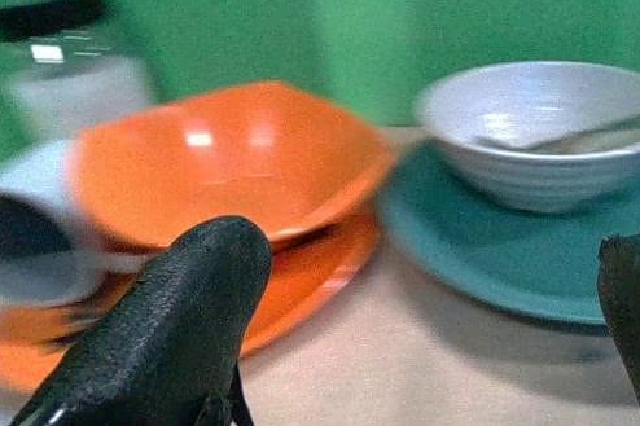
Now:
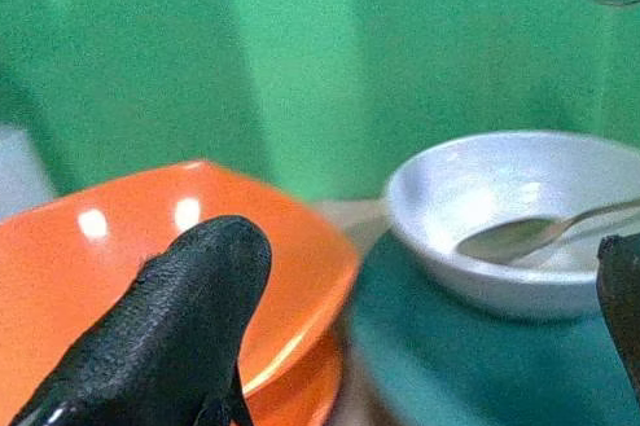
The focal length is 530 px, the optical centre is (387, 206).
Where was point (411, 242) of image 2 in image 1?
[432, 139]
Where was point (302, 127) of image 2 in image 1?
[359, 60]
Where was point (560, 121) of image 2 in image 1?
[586, 61]
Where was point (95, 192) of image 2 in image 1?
[191, 99]
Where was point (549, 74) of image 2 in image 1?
[578, 17]
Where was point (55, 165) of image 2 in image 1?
[158, 87]
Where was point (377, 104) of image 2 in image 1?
[424, 41]
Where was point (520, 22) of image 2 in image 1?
out of view
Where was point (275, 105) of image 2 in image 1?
[337, 40]
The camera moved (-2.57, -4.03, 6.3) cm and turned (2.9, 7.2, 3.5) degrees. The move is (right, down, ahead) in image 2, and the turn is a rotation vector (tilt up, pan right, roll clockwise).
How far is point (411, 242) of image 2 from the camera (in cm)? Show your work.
Same point in image 1: (432, 139)
Lens distortion: small
Without the rotation = (432, 139) rotated by (-2.9, -7.2, -3.5) degrees = (362, 166)
Shift in y = 166 - 242 = -76 px
Pixels from centre = 166 - 206 = -40 px
Depth = (focal length * move down - pixels from centre * move ahead) / shift = (530 * (-4.03) - (-40) * 6.3) / (-76) = (-2135.9 - (-252)) / (-76) = -1883.9 / (-76) = 24.8 cm
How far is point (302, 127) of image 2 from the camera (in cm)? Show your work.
Same point in image 1: (359, 60)
Lens distortion: small
Without the rotation = (359, 60) rotated by (-2.9, -7.2, -3.5) degrees = (284, 90)
Shift in y = 90 - 127 = -37 px
Pixels from centre = 90 - 206 = -116 px
Depth = (focal length * move down - pixels from centre * move ahead) / shift = (530 * (-4.03) - (-116) * 6.3) / (-37) = (-2135.9 - (-730.8)) / (-37) = -1405.1 / (-37) = 38.0 cm
